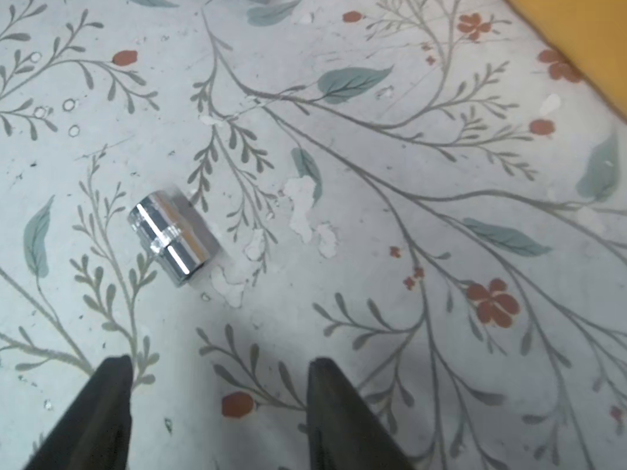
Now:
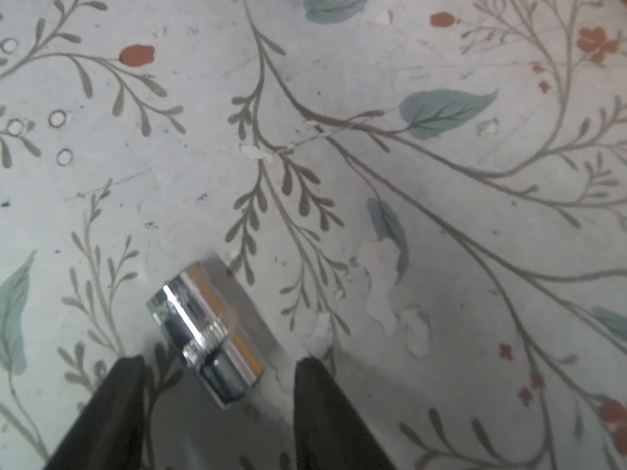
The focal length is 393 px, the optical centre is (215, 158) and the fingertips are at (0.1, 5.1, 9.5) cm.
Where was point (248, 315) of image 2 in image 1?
[201, 231]
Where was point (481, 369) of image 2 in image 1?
[375, 264]
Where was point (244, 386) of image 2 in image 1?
[193, 268]
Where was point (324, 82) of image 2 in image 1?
[261, 68]
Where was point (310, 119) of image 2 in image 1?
[250, 95]
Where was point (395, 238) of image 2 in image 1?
[312, 175]
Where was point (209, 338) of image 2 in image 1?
[167, 235]
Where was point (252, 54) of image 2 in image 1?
[208, 51]
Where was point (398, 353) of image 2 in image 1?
[312, 255]
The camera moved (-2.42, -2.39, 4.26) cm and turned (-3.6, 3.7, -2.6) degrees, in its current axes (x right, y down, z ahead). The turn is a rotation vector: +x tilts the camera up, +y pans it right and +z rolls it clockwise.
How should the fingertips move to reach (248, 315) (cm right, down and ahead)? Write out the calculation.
Match in image 1: (201, 231)
Lens distortion: small
Corrected for the turn = (201, 231) rotated by (3.6, -3.7, 2.6) degrees = (173, 205)
Shift in y = 205 - 315 = -110 px
Pixels from centre = 205 - 158 = 47 px
Depth = (focal length * move down - pixels from centre * move ahead) / shift = (393 * (-2.39) - 47 * 4.26) / (-110) = (-939.27 - 200.22) / (-110) = -1139.49 / (-110) = 10.4 cm
Right of the camera ~ 0.9 cm
Down from the camera ~ 3.9 cm
Offset = (right, down, depth) - fingertips = (0.9, 3.9, 10.4) - (0.1, 5.1, 9.5) = (0.8, -1.2, 0.9) cm
Between the fingers? maybe
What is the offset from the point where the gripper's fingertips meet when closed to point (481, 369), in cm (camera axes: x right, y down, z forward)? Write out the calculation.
Match in image 1: (375, 264)
Lens distortion: small
Corrected for the turn = (375, 264) rotated by (3.6, -3.7, 2.6) degrees = (340, 242)
Shift in x = 340 - 481 = -141 px
Pixels from centre = 340 - 215 = 125 px
Depth = (focal length * move right - pixels from centre * move ahead) / shift = (393 * (-2.42) - 125 * 4.26) / (-141) = (-951.06 - 532.5) / (-141) = -1483.56 / (-141) = 10.5 cm
Right of the camera ~ 7.1 cm
Down from the camera ~ 5.3 cm
Offset = (right, down, depth) - fingertips = (7.1, 5.3, 10.5) - (0.1, 5.1, 9.5) = (7.0, 0.2, 1.0) cm
Between the fingers? no
